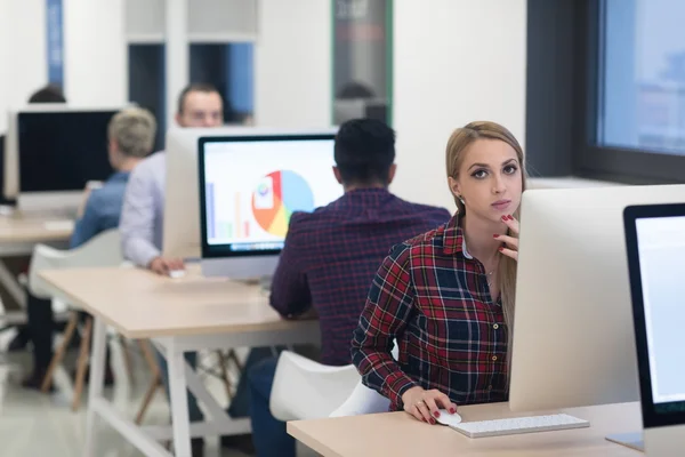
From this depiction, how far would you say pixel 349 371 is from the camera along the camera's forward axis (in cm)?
411

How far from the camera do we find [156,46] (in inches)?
455

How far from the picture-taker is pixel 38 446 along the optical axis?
634cm

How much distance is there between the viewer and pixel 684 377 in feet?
8.22

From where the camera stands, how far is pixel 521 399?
2.81 m

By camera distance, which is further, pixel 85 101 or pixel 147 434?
pixel 85 101

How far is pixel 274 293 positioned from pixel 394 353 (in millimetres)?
946

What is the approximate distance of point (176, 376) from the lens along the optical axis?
466 centimetres

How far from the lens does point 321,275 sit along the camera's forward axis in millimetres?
4315

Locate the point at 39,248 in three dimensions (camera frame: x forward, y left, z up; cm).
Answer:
(710, 131, -9)

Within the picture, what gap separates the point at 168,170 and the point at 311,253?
1162mm

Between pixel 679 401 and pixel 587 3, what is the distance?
3864mm

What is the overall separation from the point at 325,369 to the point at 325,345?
17 cm

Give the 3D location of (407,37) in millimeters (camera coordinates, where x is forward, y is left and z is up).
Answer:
(6699, -264, 781)

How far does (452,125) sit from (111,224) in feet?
5.12

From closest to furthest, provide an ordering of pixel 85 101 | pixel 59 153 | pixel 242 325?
pixel 242 325, pixel 59 153, pixel 85 101

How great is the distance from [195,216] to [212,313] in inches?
27.4

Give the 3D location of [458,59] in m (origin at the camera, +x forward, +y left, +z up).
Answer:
(6.28, -0.44, 0.64)

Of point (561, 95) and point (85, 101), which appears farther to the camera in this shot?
point (85, 101)

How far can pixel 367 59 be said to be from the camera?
783cm

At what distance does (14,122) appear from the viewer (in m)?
7.58

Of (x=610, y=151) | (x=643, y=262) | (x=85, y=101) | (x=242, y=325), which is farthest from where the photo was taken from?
(x=85, y=101)

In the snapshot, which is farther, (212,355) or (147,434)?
(212,355)
